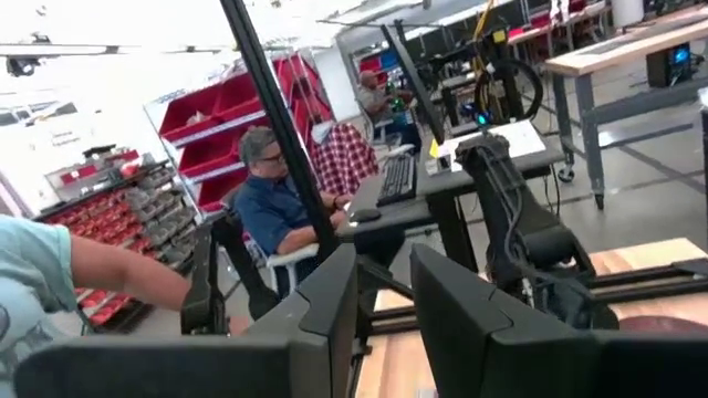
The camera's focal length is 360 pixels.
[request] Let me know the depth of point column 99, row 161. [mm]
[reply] Approx. 3209 mm.
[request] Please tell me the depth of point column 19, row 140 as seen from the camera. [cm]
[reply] Approx. 298.1 cm.
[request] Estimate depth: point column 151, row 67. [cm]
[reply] Approx. 345.1 cm.
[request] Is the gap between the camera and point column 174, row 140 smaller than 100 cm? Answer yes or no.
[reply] No.
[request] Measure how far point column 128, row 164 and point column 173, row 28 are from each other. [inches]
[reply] Approx. 52.6 in.
